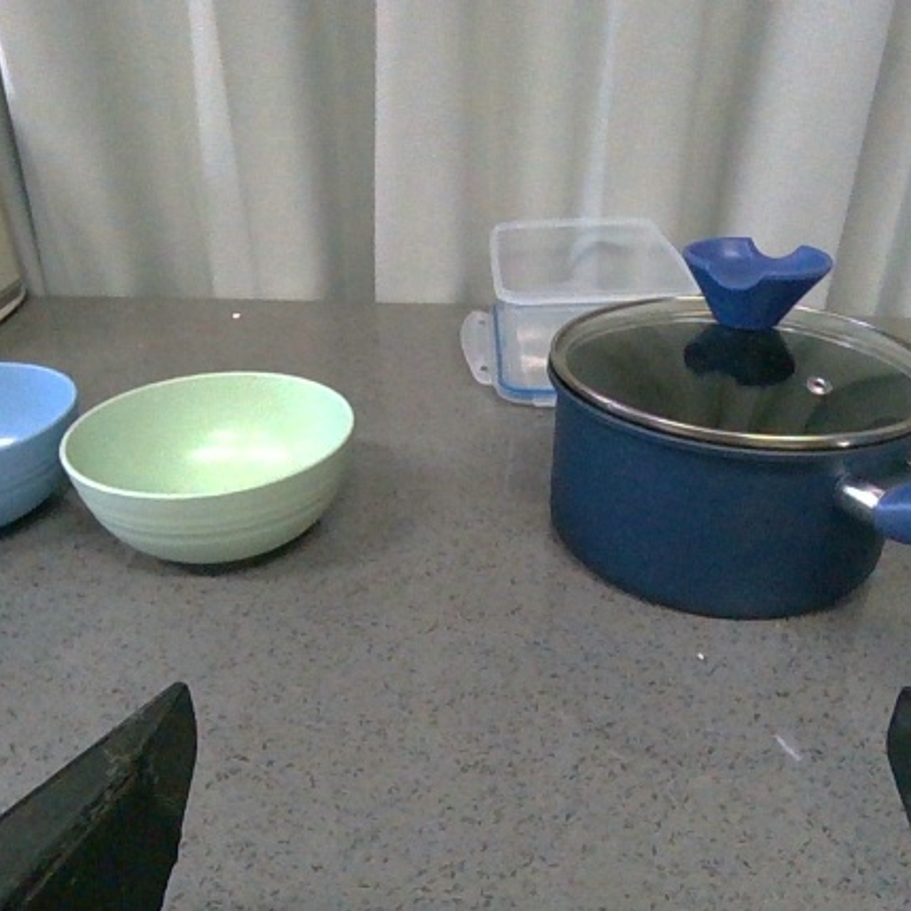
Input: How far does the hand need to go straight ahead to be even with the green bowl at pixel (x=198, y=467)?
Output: 32.2 centimetres
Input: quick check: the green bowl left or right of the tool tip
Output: left
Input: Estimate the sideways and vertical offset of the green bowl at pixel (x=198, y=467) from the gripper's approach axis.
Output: left 14.5 centimetres; down 12.9 centimetres
